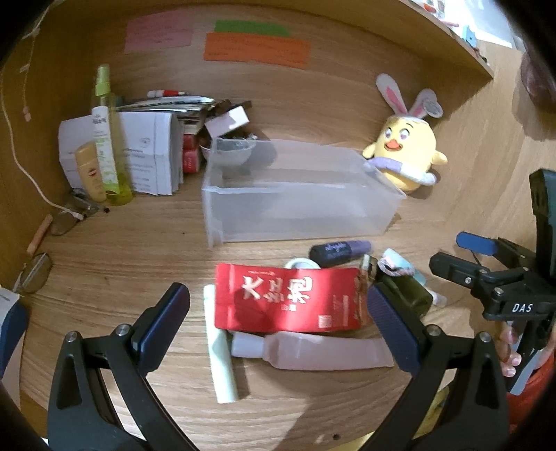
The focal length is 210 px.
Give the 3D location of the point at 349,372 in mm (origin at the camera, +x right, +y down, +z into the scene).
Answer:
(61, 128, 144)

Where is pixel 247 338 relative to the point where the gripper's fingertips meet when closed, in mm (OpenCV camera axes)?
(-23, 53, 15)

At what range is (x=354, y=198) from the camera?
0.787 feet

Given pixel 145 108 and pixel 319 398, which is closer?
pixel 319 398

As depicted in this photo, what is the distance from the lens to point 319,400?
12.4cm

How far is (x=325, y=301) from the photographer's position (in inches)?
6.53

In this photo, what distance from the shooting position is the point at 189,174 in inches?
14.38

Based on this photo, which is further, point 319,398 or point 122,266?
point 122,266

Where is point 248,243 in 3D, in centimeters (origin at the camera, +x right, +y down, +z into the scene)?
(-3.5, 2.3, 25.4)

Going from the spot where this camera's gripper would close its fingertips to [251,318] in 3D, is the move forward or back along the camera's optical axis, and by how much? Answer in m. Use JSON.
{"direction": "forward", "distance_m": 0.025}

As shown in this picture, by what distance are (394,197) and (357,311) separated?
0.552 feet

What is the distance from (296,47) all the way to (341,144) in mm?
255

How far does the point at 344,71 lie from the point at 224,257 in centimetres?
44.3

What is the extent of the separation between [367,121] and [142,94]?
51.5 centimetres

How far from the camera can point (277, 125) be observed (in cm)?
42.5

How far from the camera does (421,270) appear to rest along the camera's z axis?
0.826ft

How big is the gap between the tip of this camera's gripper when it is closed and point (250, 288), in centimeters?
4.3

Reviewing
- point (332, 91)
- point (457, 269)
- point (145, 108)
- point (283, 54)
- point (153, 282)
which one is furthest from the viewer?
point (332, 91)

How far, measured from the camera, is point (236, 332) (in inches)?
5.92

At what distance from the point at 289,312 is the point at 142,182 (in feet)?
0.959

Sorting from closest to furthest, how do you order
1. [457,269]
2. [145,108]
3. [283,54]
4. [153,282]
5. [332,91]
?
[457,269]
[153,282]
[145,108]
[283,54]
[332,91]

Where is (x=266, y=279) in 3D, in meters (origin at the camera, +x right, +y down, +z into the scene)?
(-0.009, 0.044, 0.169)

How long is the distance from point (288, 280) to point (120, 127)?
1.004 ft

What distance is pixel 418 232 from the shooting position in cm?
32.3

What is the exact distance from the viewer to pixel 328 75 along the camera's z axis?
0.367 meters

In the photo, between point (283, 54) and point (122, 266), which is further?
point (283, 54)

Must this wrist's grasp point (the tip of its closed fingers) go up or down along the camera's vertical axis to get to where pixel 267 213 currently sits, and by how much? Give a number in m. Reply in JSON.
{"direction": "up", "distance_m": 0.047}
